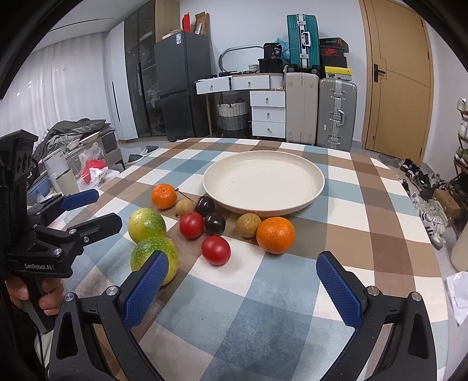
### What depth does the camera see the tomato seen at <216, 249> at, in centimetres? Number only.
19.1

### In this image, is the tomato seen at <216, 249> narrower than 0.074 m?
Yes.

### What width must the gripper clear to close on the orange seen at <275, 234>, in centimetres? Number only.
4.5

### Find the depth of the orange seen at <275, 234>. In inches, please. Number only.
7.6

